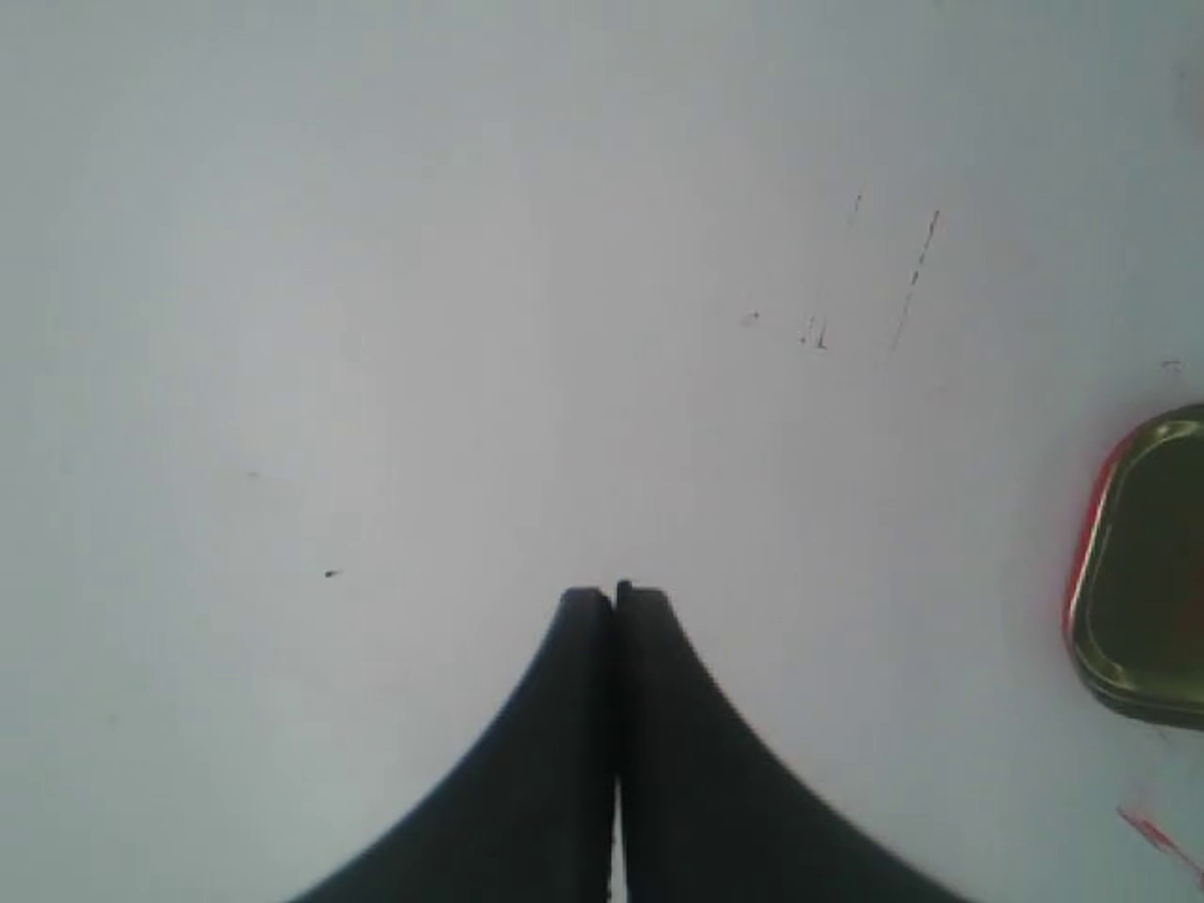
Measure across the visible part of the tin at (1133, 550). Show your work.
Real size ≈ 7.6 cm
Edge pixels: (1133, 433), (1133, 715)
Size in pixels = 715 - 433 = 282 px
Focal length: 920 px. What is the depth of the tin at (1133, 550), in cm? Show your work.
Distance = focal length × real size / size in pixels = 920 × 7.6 / 282 = 24.8 cm
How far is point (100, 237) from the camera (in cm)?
23.8
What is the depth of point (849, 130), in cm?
22.9
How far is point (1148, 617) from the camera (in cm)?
24.5
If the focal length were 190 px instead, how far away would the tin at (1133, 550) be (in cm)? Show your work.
Distance = focal length × real size / size in pixels = 190 × 7.6 / 282 = 5.1 cm
